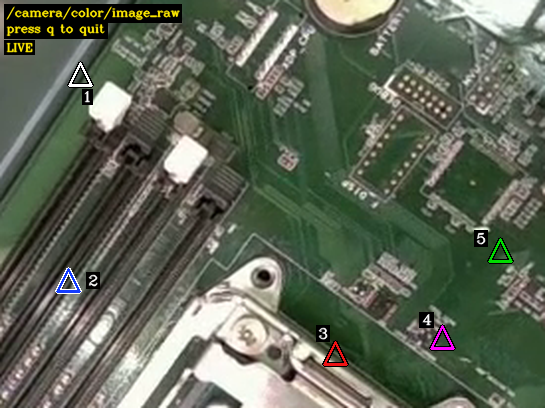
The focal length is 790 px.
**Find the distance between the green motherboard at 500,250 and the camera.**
18.7 cm.

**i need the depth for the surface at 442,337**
18.7 cm.

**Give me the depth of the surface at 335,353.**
18.7 cm.

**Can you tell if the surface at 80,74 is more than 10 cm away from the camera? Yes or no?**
Yes.

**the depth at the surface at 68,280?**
18.5 cm.

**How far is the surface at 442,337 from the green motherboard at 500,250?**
2.4 cm.

